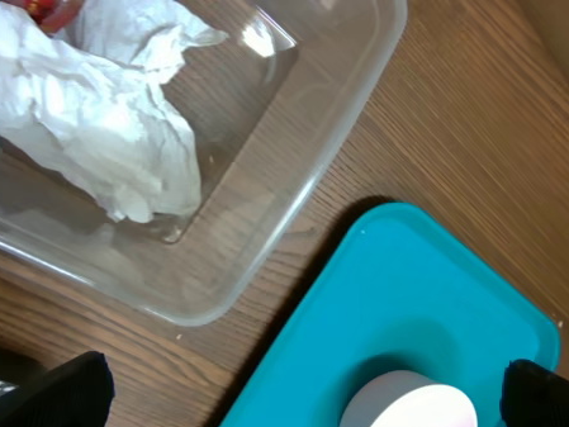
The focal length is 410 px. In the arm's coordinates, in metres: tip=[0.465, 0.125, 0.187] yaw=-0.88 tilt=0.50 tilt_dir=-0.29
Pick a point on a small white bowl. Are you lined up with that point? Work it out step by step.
Small white bowl: pixel (409, 416)
Going straight down, the gripper lands at: (184, 231)
Error right in the picture ≈ 0.167 m
Error up in the picture ≈ -0.161 m
Picture right, in the arm's axes = (cos(yaw), sin(yaw)) = (cos(-0.88), sin(-0.88)) = (0.637, -0.771)
Picture up, in the arm's axes = (-sin(yaw), cos(yaw)) = (0.771, 0.637)
Move = error right × picture right + error up × picture up = 0.167 × (0.637, -0.771) + (-0.161) × (0.771, 0.637) = (-0.018, -0.231) m
Goal = tip + move = (0.465, 0.125) + (-0.018, -0.231) = (0.447, -0.106) m
Distance to move = √((-0.018)² + (-0.231)²) = 0.232 m
Lined up (within 0.02 m)? 0.232 ≥ 0.02, so no
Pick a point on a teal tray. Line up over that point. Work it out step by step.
Teal tray: pixel (409, 308)
Going straight down, the gripper lands at: (184, 231)
Error right in the picture ≈ 0.181 m
Error up in the picture ≈ -0.079 m
Picture right, in the arm's axes = (cos(yaw), sin(yaw)) = (cos(-0.88), sin(-0.88)) = (0.637, -0.771)
Picture up, in the arm's axes = (-sin(yaw), cos(yaw)) = (0.771, 0.637)
Move = error right × picture right + error up × picture up = 0.181 × (0.637, -0.771) + (-0.079) × (0.771, 0.637) = (0.054, -0.190) m
Goal = tip + move = (0.465, 0.125) + (0.054, -0.190) = (0.519, -0.065) m
Distance to move = √(0.054² + (-0.190)²) = 0.198 m
Lined up to begin with (within 0.02 m)? 0.198 ≥ 0.02, so no
